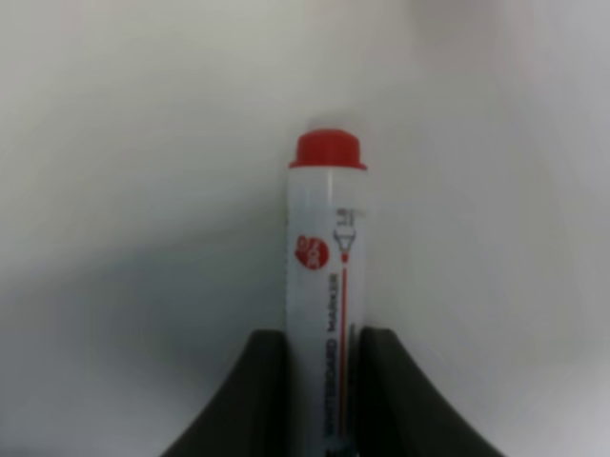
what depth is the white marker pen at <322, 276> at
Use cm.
10.7
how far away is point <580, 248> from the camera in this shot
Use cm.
12.7
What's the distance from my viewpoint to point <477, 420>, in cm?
12.4
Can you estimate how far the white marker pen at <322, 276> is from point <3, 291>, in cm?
6.4
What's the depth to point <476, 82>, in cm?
12.6
